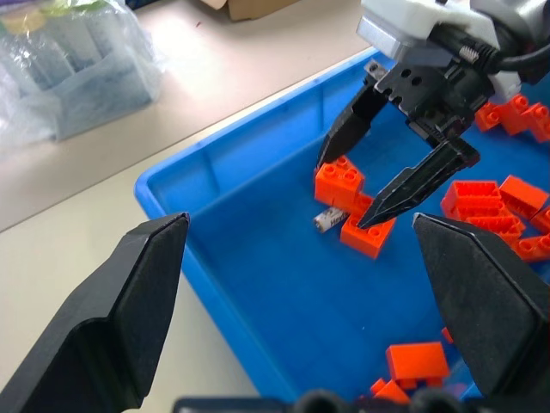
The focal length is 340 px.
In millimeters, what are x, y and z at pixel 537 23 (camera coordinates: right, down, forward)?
(133, -92, 167)

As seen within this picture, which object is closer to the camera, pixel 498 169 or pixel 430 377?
pixel 430 377

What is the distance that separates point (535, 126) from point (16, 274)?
426 mm

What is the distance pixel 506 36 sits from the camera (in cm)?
17.1

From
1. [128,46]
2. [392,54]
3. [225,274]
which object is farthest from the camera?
[128,46]

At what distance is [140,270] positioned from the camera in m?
0.067

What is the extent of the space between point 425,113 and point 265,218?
5.22 inches

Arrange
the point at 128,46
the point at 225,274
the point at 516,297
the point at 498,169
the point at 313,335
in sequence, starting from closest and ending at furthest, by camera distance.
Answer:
1. the point at 516,297
2. the point at 313,335
3. the point at 225,274
4. the point at 498,169
5. the point at 128,46

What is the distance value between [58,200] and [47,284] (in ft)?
0.271

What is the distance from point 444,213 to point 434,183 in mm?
76

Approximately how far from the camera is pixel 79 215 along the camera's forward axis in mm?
285

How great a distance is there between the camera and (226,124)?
13.14 inches

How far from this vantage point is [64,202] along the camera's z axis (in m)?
0.295

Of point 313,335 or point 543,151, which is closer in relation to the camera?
point 313,335

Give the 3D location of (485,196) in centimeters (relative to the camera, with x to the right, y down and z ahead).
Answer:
(14.3, -0.8, 22.6)

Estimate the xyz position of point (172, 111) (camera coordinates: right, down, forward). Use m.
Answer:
(-0.106, -0.102, 0.356)

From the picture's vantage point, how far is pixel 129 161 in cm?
31.8

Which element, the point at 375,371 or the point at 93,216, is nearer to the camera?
the point at 375,371

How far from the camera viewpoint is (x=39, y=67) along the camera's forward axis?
0.944ft

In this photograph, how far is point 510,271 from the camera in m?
0.064

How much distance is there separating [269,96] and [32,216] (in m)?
0.245

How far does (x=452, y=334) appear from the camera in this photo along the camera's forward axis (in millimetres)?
79

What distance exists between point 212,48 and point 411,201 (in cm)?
33.5
